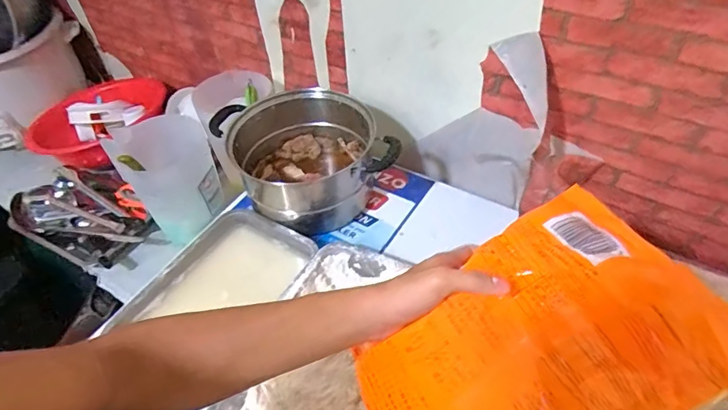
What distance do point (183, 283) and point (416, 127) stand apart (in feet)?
1.751

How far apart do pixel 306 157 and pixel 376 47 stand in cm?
24.7

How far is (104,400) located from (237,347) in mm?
103

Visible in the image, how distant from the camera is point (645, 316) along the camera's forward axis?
14.86 inches

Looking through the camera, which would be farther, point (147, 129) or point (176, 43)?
point (176, 43)

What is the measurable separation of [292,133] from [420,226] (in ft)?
1.029

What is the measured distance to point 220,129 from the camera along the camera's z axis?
805mm

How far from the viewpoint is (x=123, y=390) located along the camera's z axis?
353 millimetres

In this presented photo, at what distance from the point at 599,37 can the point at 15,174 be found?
50.32 inches

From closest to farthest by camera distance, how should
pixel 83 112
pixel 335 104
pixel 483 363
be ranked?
pixel 483 363, pixel 335 104, pixel 83 112

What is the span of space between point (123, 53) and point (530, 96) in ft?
3.448

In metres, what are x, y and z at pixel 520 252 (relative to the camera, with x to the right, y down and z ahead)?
(0.146, 0.045, 0.426)

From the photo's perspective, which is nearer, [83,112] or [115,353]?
[115,353]

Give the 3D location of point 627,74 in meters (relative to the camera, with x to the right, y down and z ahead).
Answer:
(0.362, -0.180, 0.626)

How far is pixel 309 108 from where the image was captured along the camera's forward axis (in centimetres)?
86.9

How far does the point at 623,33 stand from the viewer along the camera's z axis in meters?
0.594

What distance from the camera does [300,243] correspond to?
762 millimetres

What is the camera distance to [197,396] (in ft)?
1.251

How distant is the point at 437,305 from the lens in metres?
0.400

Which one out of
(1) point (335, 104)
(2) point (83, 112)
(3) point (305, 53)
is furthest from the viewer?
(2) point (83, 112)

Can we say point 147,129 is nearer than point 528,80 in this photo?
No

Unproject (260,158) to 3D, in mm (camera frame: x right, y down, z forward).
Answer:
(-201, -90, 887)

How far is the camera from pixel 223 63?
1076 millimetres
